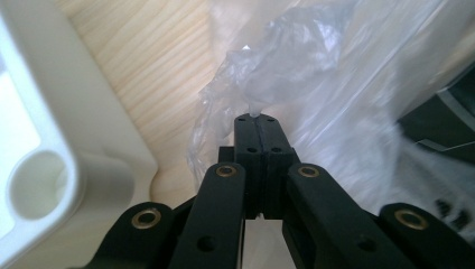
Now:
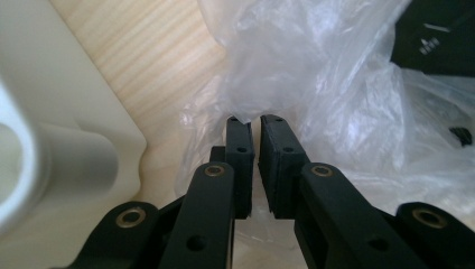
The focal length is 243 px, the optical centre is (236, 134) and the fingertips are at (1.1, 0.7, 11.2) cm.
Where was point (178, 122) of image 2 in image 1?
[187, 148]
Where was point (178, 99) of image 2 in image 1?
[188, 128]
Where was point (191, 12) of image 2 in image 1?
[202, 52]
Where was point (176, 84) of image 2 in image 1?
[186, 115]
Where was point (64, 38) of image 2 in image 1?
[93, 73]
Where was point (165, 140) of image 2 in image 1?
[174, 165]
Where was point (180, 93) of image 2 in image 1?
[190, 123]
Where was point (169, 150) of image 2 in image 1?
[178, 174]
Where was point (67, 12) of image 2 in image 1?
[96, 51]
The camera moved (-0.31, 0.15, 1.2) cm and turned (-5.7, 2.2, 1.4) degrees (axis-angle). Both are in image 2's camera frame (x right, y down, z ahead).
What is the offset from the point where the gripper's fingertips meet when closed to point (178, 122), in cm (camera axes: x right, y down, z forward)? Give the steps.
Same point in image 1: (187, 148)
Lens distortion: small
Without the rotation = (187, 148) rotated by (5.7, -2.2, -1.4) degrees = (177, 125)
Disparity in y = 125 − 122 = 3 px, too small to triangulate
Estimated depth ≈ 12.3 cm
Right of the camera = (x − centre x) × depth ÷ focal length = (178 − 236) × 12.3 ÷ 243 = -2.9 cm
Down from the camera = (y − centre y) × depth ÷ focal length = (122 − 134) × 12.3 ÷ 243 = -0.6 cm
Offset = (right, down, depth) − fingertips = (-2.9, -0.6, 12.3) − (1.1, 0.7, 11.2) = (-4.0, -1.3, 1.1) cm
Would the fingertips close on that exact spot? maybe
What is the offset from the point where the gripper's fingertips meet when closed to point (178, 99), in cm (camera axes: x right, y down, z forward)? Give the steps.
Same point in image 1: (188, 128)
Lens distortion: small
Without the rotation = (188, 128) rotated by (5.7, -2.2, -1.4) degrees = (177, 105)
Disparity in y = 105 − 99 = 6 px, too small to triangulate
Estimated depth ≈ 12.5 cm
Right of the camera = (x − centre x) × depth ÷ focal length = (178 − 236) × 12.5 ÷ 243 = -3.0 cm
Down from the camera = (y − centre y) × depth ÷ focal length = (99 − 134) × 12.5 ÷ 243 = -1.8 cm
Offset = (right, down, depth) − fingertips = (-3.0, -1.8, 12.5) − (1.1, 0.7, 11.2) = (-4.1, -2.5, 1.3) cm
Would the fingertips close on that exact spot? no
